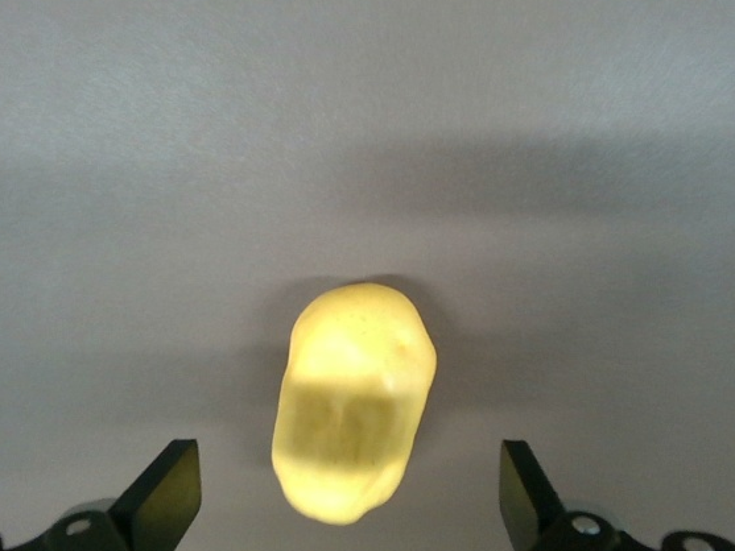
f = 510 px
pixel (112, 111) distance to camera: 8.0 inches
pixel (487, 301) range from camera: 8.6 inches
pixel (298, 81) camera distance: 7.8 inches
